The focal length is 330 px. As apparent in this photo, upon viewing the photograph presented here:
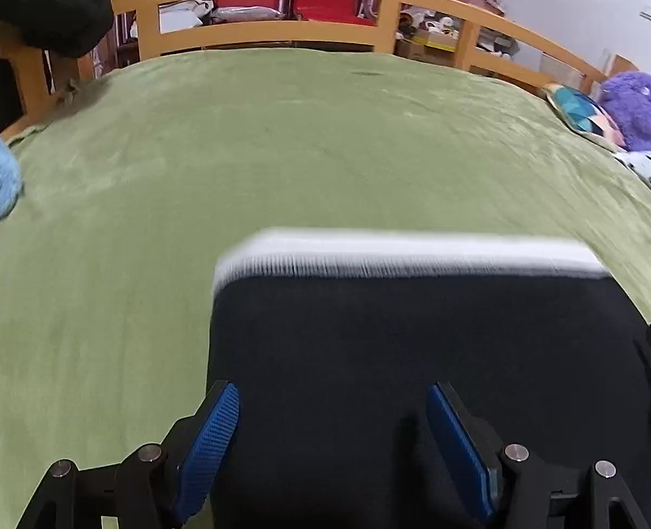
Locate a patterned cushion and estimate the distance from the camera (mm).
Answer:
(581,112), 767 mm

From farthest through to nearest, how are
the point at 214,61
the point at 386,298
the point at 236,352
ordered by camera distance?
the point at 214,61 > the point at 386,298 > the point at 236,352

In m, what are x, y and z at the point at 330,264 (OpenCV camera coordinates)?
(0.003, 0.000, 0.176)

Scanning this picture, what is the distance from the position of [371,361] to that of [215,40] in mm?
944

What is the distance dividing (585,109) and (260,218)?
45.26 inches

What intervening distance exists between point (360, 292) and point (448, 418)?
8.7cm

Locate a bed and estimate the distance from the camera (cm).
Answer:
(284, 153), 38.0 cm

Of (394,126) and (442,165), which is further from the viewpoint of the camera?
(394,126)

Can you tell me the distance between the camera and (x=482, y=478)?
0.060 m

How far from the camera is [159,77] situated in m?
0.614

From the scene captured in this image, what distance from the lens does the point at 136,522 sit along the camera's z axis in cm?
4.3

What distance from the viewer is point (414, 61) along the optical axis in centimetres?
82.8

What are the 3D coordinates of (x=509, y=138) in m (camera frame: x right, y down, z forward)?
(0.347, -0.250, 0.534)

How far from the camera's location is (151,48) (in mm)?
683

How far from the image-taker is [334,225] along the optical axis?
11.43 inches

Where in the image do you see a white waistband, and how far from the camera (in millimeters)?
(408, 252), 185 millimeters

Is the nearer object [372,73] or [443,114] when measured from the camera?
[443,114]

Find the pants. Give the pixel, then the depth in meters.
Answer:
(419, 358), 0.144 meters

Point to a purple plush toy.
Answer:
(635, 109)

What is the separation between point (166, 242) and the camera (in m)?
0.262

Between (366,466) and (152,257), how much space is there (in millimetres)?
227

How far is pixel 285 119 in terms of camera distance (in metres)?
0.456
